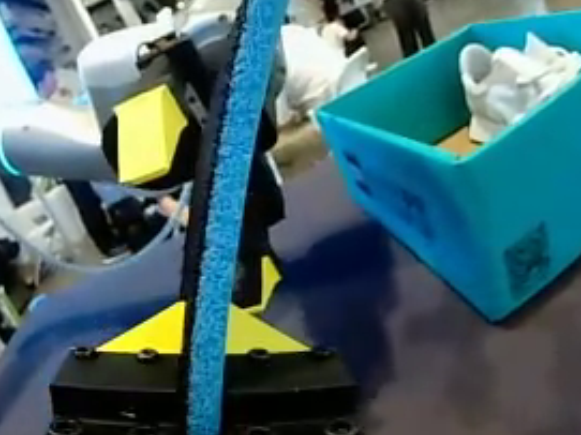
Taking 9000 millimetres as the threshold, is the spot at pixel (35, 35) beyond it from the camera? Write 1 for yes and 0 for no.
0
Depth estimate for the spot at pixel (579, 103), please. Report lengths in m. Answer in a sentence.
The camera is separated from the spot at pixel (579, 103) by 0.276 metres.
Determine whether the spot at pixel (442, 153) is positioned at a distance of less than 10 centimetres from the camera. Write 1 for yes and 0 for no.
0
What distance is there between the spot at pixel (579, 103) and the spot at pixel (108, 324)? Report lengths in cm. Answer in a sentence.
Between the spot at pixel (579, 103) and the spot at pixel (108, 324), the distance is 64.6 centimetres.
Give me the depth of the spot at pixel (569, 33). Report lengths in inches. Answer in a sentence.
Relative to the camera, the spot at pixel (569, 33) sits at a depth of 16.5 inches.
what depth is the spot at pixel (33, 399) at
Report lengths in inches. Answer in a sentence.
The spot at pixel (33, 399) appears at a camera distance of 19.5 inches.
